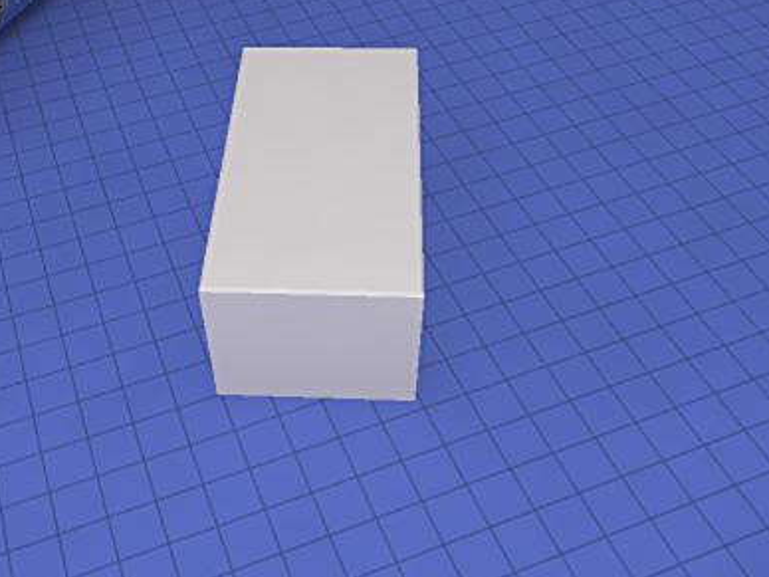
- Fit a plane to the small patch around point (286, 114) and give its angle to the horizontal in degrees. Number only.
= 0
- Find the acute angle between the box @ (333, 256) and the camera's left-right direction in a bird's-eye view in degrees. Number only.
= 90
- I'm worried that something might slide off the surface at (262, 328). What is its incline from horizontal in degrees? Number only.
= 90
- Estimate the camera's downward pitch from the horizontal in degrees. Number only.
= 49
